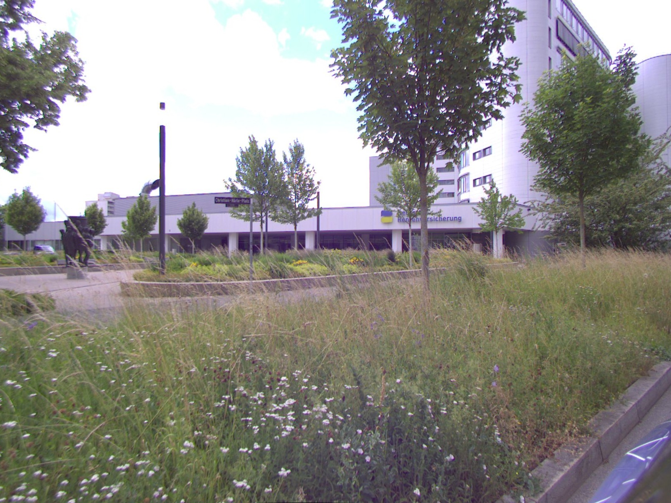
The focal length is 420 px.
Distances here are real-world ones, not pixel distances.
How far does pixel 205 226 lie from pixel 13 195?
16802 millimetres

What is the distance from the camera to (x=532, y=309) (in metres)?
6.97

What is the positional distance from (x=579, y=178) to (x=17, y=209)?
115ft

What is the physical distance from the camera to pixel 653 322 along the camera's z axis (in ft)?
21.0

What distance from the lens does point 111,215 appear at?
174ft

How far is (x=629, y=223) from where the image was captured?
1853 cm

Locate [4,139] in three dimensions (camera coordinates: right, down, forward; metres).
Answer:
(-9.07, -2.95, 10.76)

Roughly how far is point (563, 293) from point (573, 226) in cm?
1606

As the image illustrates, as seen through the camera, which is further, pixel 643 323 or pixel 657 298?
pixel 657 298

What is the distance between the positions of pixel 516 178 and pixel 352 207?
18.6 metres

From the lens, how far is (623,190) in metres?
20.6

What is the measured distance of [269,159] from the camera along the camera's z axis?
21.0m

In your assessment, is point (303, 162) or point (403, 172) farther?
point (303, 162)

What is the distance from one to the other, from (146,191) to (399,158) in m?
66.1

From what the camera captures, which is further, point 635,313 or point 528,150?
point 528,150

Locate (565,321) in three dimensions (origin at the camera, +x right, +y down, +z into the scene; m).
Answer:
(3.42, 1.01, 6.51)

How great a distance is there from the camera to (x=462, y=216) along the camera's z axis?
42340 mm

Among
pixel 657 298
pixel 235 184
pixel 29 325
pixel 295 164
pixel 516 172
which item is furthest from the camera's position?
pixel 516 172

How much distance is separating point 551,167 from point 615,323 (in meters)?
8.52

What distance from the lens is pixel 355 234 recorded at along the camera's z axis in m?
58.1

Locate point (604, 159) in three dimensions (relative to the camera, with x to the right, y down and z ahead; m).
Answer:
(7.25, -2.41, 11.82)

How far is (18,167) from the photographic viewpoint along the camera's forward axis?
11.4m

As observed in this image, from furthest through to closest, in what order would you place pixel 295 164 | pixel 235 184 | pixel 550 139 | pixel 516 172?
pixel 516 172 > pixel 295 164 > pixel 235 184 > pixel 550 139
